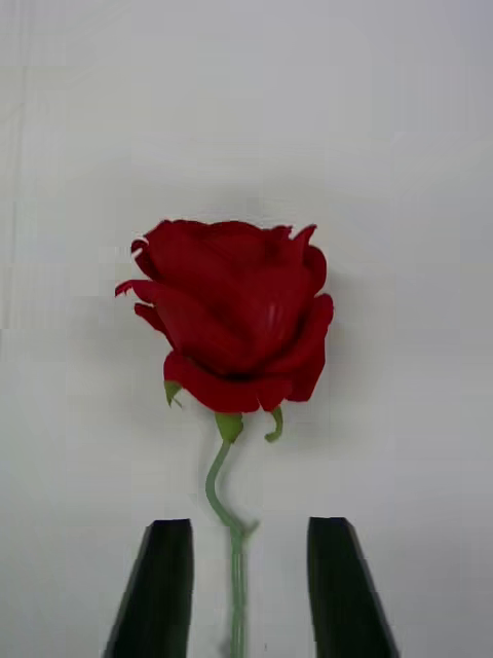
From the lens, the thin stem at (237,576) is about 7.5 inches away.
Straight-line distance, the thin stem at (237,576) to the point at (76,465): 3.8 inches.
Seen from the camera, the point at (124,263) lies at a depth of 8.1 inches.
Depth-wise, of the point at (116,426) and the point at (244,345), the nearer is the point at (244,345).
